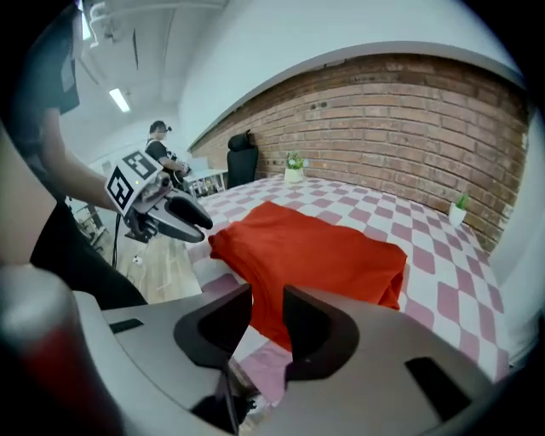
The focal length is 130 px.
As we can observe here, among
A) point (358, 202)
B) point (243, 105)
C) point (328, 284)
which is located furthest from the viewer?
point (243, 105)

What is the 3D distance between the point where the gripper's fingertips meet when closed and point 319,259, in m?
0.123

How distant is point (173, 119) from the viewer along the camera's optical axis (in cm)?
286.2

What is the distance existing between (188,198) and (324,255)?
275 mm

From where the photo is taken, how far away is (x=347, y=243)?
20.4 cm

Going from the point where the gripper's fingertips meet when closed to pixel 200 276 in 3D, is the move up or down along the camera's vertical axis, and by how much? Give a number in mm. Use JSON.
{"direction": "down", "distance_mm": 56}

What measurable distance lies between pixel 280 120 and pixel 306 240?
3.184 ft

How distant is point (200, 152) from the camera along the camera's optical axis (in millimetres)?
2621

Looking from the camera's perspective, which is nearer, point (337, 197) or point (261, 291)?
point (261, 291)

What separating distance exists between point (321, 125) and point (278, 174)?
20.77 inches

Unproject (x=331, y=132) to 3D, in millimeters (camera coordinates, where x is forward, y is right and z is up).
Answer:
(596, 355, 506)

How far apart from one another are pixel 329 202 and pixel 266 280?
406 mm

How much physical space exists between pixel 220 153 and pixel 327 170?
1697 mm

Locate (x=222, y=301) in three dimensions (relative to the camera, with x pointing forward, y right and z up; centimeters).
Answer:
(7.5, -3.0, -5.2)

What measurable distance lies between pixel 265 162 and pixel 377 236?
1085mm

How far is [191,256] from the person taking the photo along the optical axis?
28.2 cm

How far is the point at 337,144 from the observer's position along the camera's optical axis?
0.603m

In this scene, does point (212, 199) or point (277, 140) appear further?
point (277, 140)

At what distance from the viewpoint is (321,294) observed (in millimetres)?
83

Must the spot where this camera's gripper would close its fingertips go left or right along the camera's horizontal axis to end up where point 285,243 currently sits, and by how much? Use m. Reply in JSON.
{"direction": "right", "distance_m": 0.040}

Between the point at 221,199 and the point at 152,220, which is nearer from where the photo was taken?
the point at 152,220

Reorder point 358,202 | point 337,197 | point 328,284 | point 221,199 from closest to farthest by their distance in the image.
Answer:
point 328,284, point 358,202, point 337,197, point 221,199

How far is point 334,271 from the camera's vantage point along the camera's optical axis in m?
0.167

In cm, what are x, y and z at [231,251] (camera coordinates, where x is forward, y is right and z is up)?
(23.9, -7.2, -5.6)

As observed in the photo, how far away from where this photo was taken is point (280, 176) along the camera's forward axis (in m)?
0.913

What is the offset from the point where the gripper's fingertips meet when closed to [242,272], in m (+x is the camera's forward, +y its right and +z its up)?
(0.099, -0.037, -0.032)

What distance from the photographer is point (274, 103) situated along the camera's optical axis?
760mm
